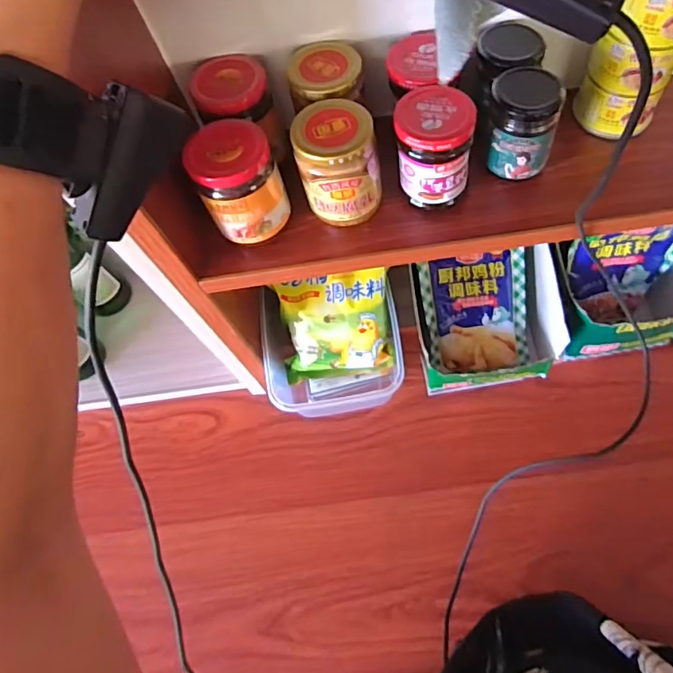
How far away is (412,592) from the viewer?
586 millimetres

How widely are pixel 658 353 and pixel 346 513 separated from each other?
1.598ft

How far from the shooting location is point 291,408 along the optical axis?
23.19 inches

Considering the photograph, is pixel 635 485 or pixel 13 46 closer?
pixel 13 46

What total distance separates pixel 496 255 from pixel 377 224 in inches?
8.58

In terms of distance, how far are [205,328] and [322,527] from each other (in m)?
0.282

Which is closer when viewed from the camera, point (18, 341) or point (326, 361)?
point (18, 341)

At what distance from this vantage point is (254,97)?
41.4cm

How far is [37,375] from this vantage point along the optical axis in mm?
202

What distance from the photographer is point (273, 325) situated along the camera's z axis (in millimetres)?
660

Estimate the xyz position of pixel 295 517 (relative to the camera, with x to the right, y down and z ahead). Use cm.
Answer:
(-4.5, 21.5, 63.4)

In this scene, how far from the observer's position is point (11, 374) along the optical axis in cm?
19.5

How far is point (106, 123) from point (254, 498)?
523 millimetres

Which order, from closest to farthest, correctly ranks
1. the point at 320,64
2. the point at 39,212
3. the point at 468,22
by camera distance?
the point at 39,212 → the point at 468,22 → the point at 320,64

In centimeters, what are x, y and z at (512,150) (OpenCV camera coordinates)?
(15.0, -15.9, 40.0)

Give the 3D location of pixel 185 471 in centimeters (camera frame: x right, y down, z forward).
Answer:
(-18.7, 16.9, 68.0)

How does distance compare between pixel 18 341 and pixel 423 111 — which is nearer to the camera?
pixel 18 341

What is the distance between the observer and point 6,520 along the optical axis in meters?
0.196

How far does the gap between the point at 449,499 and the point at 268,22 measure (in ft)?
1.807

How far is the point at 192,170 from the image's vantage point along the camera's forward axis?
0.383 meters

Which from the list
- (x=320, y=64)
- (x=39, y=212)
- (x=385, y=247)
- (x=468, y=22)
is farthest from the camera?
(x=385, y=247)

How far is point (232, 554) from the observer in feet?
2.057

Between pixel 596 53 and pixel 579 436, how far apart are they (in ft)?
1.440
